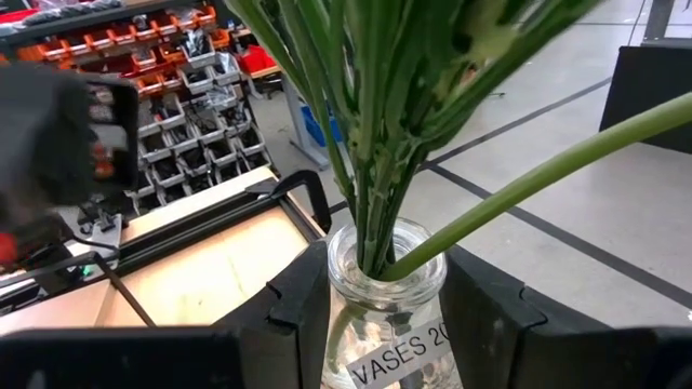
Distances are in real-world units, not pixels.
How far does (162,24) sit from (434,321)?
7.905 feet

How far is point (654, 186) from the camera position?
173.2 cm

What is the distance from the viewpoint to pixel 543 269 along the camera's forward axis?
1.46 metres

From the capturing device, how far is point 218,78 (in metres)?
2.14

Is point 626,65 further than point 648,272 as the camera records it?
Yes

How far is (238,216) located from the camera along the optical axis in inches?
24.96

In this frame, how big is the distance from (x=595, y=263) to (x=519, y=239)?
30.4 cm

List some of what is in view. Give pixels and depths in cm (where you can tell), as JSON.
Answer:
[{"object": "green stems", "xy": [367, 141], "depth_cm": 7.5}, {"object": "glass vase", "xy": [384, 308]}]

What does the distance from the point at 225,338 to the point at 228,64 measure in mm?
2410

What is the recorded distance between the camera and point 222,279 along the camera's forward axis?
1.717 ft

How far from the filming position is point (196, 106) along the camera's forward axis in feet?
7.27

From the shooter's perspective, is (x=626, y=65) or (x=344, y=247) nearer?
(x=344, y=247)

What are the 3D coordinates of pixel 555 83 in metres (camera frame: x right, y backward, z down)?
(1.819, -3.032, -0.981)

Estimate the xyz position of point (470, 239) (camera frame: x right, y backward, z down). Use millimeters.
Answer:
(600, -1695, 212)

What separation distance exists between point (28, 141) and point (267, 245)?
449 mm

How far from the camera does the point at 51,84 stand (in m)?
0.14

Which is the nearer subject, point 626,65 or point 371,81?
point 371,81

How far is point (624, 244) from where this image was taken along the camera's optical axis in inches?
58.11
